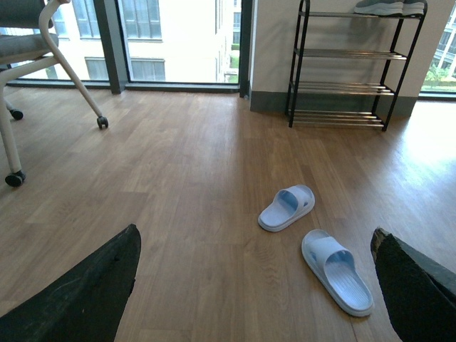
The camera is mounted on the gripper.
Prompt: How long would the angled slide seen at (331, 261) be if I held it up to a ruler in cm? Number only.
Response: 22.4

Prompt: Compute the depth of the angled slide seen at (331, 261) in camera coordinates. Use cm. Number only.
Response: 66.8

